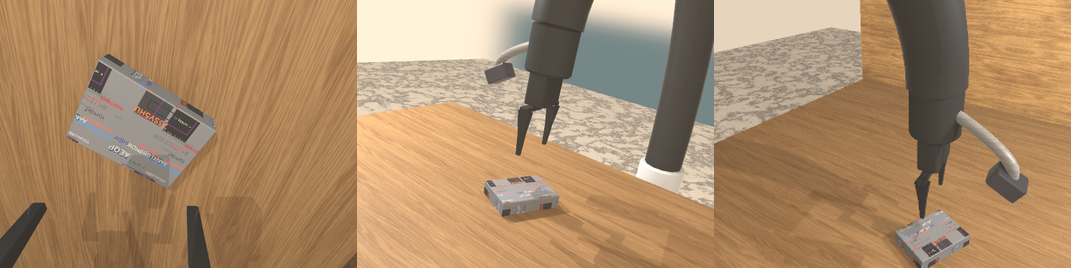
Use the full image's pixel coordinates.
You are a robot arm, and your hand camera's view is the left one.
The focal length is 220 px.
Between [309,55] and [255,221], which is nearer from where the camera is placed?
[309,55]

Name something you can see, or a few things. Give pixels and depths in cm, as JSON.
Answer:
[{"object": "box", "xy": [139, 123], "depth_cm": 16.2}]

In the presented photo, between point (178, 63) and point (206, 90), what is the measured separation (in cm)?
3.0

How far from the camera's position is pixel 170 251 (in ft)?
0.893

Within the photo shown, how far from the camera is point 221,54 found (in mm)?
156

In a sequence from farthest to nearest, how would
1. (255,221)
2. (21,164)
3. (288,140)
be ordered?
1. (255,221)
2. (21,164)
3. (288,140)

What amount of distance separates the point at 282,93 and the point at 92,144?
5.98 inches

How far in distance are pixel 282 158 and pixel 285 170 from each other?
1.4 cm

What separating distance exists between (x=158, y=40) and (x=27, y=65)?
102 mm

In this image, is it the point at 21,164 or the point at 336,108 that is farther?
the point at 21,164

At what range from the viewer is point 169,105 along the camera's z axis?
154mm

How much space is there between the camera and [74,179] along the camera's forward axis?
8.76 inches

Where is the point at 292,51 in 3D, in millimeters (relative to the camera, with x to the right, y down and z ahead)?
(78, -56, 152)

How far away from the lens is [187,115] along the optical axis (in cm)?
15.7

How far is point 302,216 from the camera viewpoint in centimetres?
23.0

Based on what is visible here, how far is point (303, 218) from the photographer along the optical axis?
0.231 meters

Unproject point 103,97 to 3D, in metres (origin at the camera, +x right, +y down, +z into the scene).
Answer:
(-0.052, -0.025, 0.153)

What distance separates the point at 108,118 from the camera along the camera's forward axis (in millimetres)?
161
